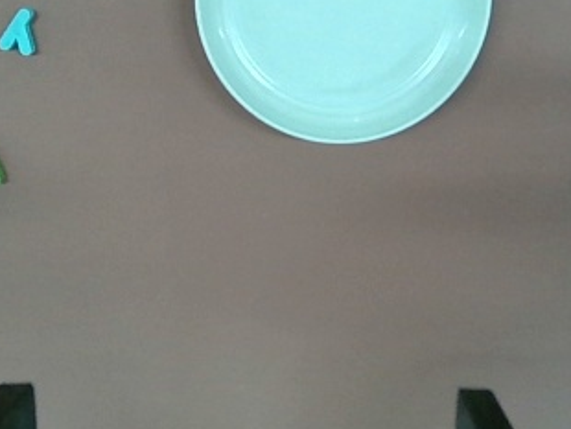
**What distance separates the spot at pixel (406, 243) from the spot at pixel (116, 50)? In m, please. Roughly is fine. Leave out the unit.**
0.26

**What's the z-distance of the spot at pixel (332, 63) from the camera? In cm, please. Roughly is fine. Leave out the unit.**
50

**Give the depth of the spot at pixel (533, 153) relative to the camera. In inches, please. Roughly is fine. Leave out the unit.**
21

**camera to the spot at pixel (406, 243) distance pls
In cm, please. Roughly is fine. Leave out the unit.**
57

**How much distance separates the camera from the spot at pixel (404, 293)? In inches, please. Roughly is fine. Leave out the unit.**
23

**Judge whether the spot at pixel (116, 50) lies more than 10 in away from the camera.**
yes

